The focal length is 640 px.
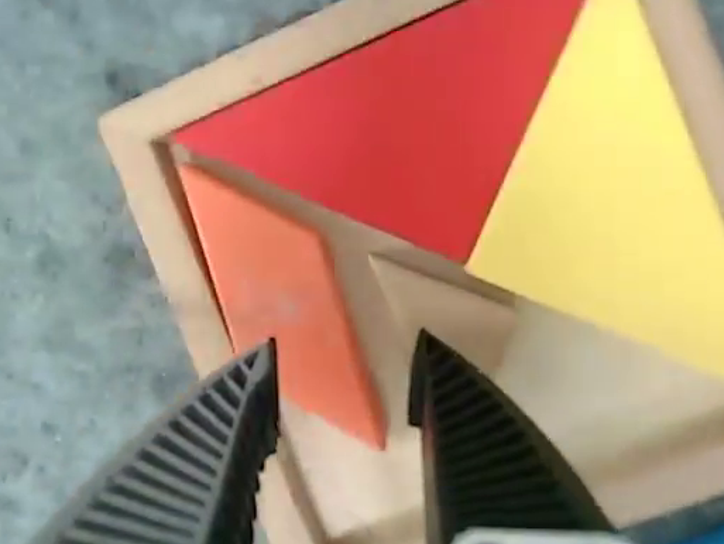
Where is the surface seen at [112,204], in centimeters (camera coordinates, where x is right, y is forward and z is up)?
(-6.1, 15.5, 1.7)

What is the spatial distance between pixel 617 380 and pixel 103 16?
14.5 cm

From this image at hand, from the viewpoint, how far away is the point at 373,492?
14.9 cm

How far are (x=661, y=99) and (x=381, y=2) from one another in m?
0.061

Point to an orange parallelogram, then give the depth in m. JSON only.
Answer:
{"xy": [282, 301], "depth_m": 0.144}

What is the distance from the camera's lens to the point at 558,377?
142 millimetres

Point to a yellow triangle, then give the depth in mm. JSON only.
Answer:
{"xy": [614, 195], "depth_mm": 134}

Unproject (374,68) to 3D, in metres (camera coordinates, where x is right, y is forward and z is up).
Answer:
(0.003, 0.136, 0.043)

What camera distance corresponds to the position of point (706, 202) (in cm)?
13.3

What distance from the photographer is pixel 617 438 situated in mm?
141

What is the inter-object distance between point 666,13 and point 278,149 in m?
0.085

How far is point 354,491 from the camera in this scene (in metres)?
0.149

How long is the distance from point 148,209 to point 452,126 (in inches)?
2.78

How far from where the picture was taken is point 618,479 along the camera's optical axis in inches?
5.52

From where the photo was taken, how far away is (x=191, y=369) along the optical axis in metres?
0.154

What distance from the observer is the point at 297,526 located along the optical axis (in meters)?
0.148

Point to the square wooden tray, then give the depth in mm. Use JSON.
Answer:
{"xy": [141, 174], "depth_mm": 144}

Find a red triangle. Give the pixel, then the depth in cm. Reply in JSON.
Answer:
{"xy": [417, 126], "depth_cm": 13.6}
